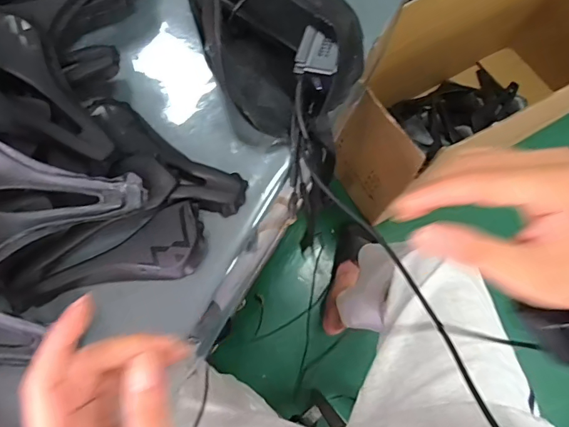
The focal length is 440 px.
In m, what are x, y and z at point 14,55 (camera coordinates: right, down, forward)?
(-0.338, -0.197, 0.511)

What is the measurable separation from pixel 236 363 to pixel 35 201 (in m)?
0.965

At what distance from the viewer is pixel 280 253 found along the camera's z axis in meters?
1.387

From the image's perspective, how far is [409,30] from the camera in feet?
5.799

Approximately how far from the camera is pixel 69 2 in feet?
1.767

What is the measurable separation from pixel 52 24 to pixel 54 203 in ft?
0.789

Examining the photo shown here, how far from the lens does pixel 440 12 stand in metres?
1.740

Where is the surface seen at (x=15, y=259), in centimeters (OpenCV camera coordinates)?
(-31.3, 5.4, 48.5)

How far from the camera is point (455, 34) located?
1.787m

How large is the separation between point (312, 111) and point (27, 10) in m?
0.381

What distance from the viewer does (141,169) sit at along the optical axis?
0.512m

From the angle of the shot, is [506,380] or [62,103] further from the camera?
[506,380]

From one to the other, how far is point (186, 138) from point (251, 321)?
0.905m

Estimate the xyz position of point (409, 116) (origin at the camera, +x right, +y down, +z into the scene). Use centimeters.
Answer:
(42.7, -34.0, 156.3)

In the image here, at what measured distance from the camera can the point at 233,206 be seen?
0.530 metres

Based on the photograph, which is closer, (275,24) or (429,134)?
(275,24)

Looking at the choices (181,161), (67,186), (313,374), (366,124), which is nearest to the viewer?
(67,186)

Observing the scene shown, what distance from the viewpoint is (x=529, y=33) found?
5.662 ft

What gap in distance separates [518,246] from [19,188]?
47.0 centimetres

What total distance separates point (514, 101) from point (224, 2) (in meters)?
1.481

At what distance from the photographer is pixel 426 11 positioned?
1.741m

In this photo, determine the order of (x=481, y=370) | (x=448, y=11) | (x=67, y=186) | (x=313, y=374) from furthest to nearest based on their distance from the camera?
(x=448, y=11), (x=313, y=374), (x=481, y=370), (x=67, y=186)

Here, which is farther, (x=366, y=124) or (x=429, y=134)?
(x=429, y=134)
